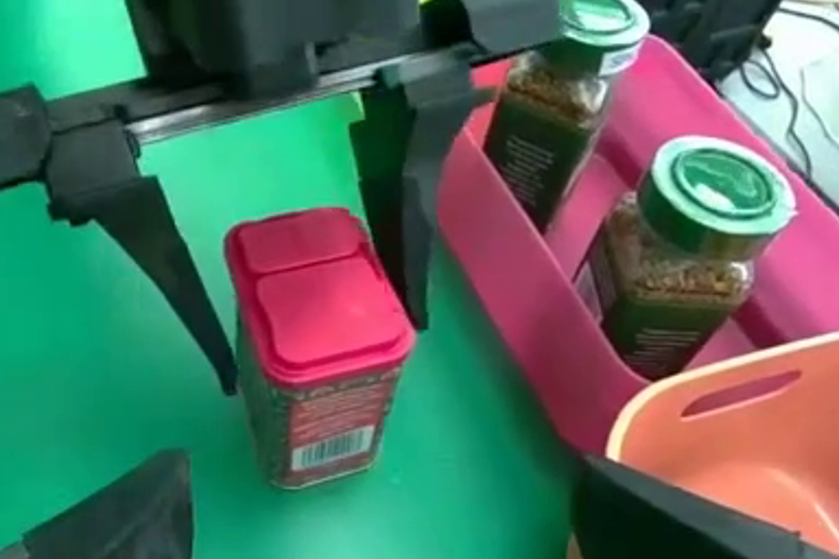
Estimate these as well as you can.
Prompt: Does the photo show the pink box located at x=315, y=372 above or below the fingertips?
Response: Above.

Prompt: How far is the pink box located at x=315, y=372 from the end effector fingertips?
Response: 10.4 cm.

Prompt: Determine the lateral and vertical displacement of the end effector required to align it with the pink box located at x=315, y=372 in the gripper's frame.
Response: Left by 1.3 cm / down by 2.2 cm.

